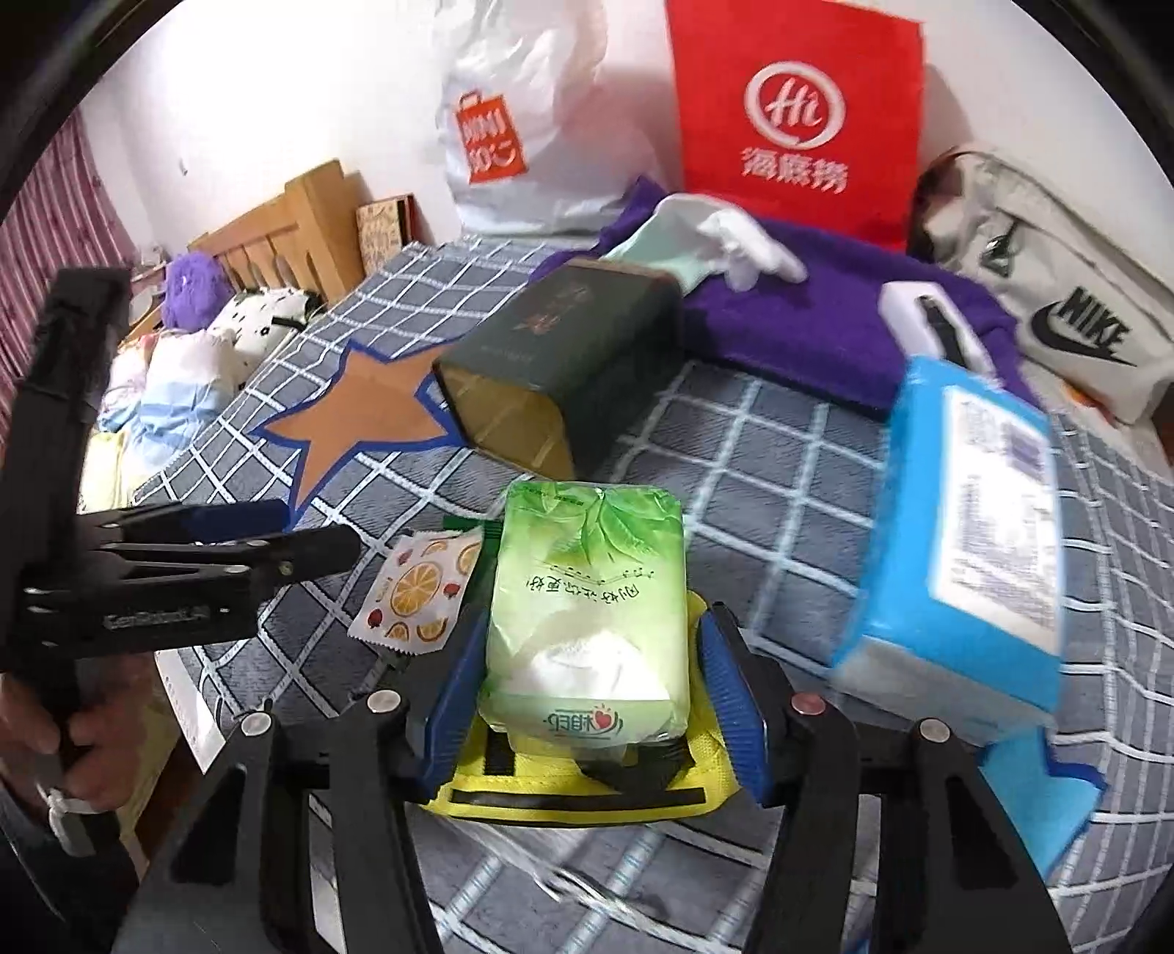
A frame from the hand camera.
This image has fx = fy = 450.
the green tissue pack at (x=588, y=621), width
Give it in cm.
I'd estimate 4.6 cm.
When you look at this photo, can you tell me which of the two, the purple blanket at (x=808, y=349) or the red bag at (x=797, y=164), is positioned farther away from the camera that took it?
The red bag is further.
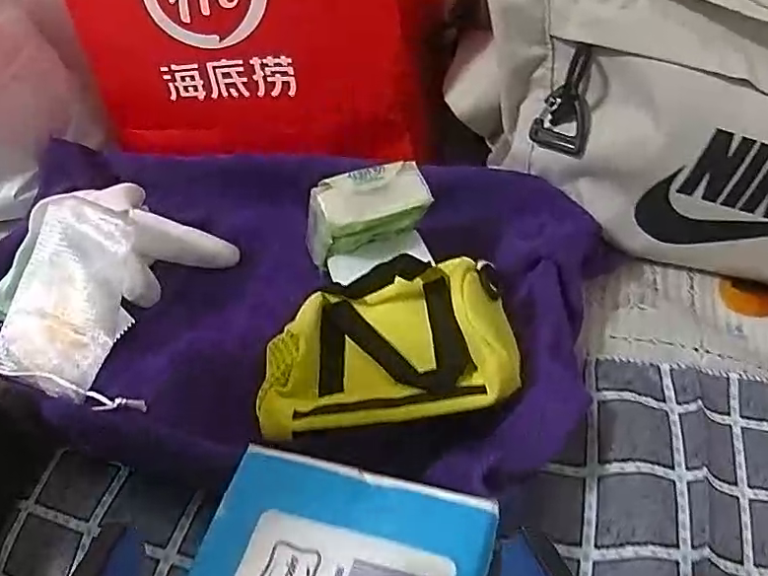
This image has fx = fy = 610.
the yellow pouch, width
Give it in cm.
I'd estimate 10.2 cm.
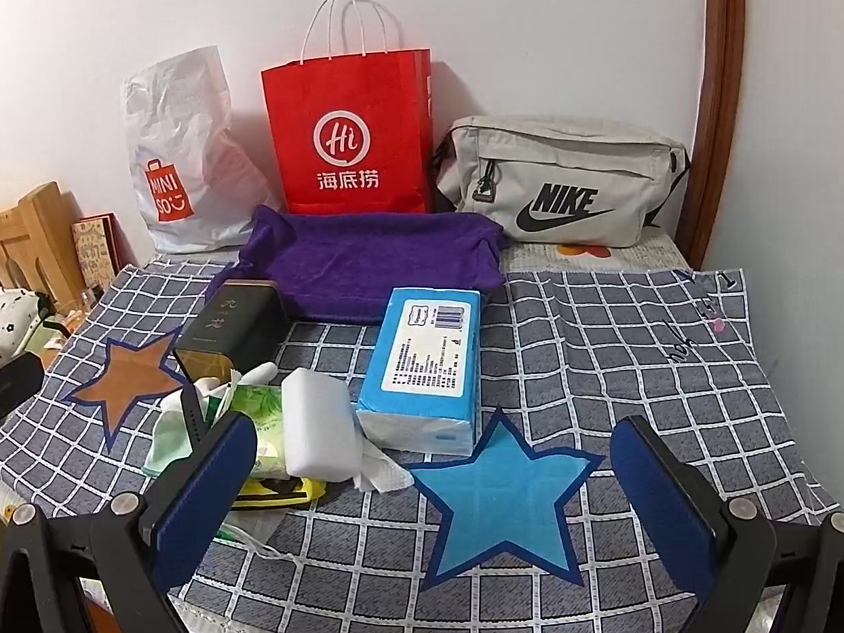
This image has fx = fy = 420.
the blue tissue pack, width
Give it in cm.
I'd estimate 9.1 cm.
